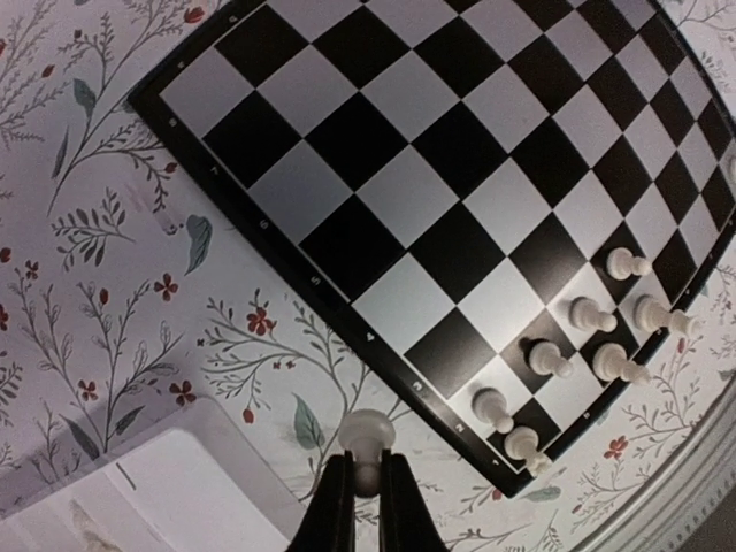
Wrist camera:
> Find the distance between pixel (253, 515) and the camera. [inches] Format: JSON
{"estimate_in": 7.3}
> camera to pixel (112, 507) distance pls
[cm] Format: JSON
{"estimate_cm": 17.7}
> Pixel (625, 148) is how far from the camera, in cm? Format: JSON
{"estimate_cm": 16.4}
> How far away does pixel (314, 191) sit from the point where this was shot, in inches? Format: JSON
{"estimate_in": 6.2}
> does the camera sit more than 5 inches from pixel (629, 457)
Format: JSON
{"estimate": true}
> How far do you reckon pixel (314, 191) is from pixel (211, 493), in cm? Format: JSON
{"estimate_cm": 17.2}
